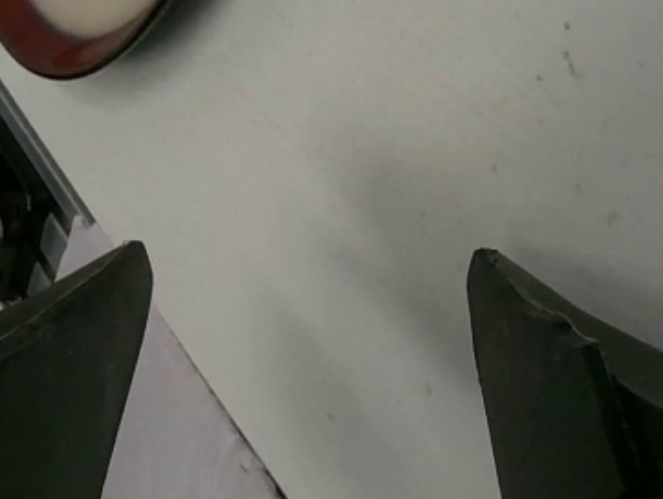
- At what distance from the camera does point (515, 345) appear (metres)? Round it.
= 0.11
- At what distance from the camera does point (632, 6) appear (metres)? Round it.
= 0.14
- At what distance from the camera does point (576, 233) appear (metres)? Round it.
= 0.15
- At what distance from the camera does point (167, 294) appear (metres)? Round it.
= 0.26
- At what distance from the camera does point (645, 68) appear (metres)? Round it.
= 0.14
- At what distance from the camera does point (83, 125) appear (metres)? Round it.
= 0.29
